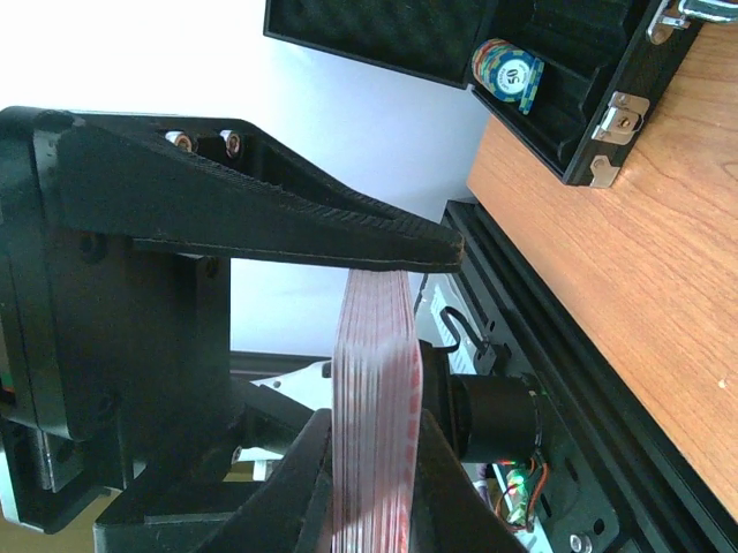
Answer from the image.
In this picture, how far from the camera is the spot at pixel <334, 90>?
480 mm
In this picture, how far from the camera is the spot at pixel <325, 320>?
657 mm
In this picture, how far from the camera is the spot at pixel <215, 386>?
147 mm
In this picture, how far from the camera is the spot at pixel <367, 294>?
84 mm
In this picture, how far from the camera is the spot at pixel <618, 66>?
239 mm
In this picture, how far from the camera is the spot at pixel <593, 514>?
262 mm
